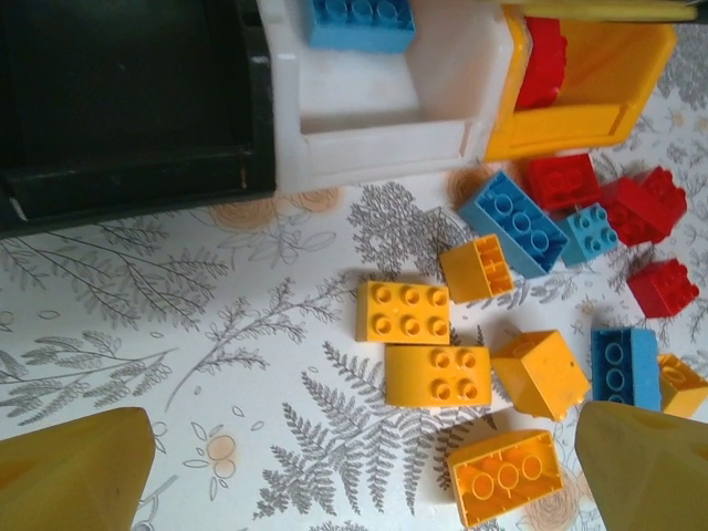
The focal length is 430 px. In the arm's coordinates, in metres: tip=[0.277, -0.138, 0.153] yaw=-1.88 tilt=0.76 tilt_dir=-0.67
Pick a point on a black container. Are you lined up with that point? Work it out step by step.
Black container: at (133, 89)
Where the gripper would land if lowered vertically: (280, 396)
Offset right in the image ≈ -0.084 m
Offset up in the image ≈ 0.157 m
Image right, in the arm's axes = (cos(yaw), sin(yaw)) = (cos(-1.88), sin(-1.88)) = (-0.304, -0.953)
Image up, in the arm's axes = (-sin(yaw), cos(yaw)) = (0.953, -0.304)
Move = offset right × image right + offset up × image up = -0.084 × (-0.304, -0.953) + 0.157 × (0.953, -0.304) = (0.175, 0.032) m
Goal = tip + move = (0.277, -0.138) + (0.175, 0.032) = (0.452, -0.106) m
Length of the move = √(0.175² + 0.032²) = 0.178 m
Lined up (within 0.02 m)? 0.178 ≥ 0.02, so no
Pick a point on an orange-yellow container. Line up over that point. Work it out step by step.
Orange-yellow container: at (576, 123)
Where the gripper would land if lowered vertically: (280, 396)
Offset right in the image ≈ 0.172 m
Offset up in the image ≈ 0.160 m
Image right, in the arm's axes = (cos(yaw), sin(yaw)) = (cos(-1.88), sin(-1.88)) = (-0.304, -0.953)
Image up, in the arm's axes = (-sin(yaw), cos(yaw)) = (0.953, -0.304)
Move = offset right × image right + offset up × image up = 0.172 × (-0.304, -0.953) + 0.160 × (0.953, -0.304) = (0.100, -0.213) m
Goal = tip + move = (0.277, -0.138) + (0.100, -0.213) = (0.377, -0.351) m
Length of the move = √(0.100² + (-0.213)²) = 0.235 m
Lined up to begin with (within 0.02 m)? 0.235 ≥ 0.02, so no
